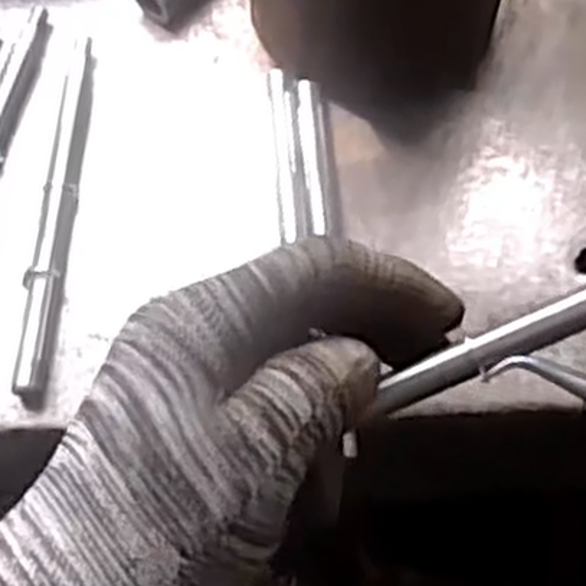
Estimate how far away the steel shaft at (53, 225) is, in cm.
45.5
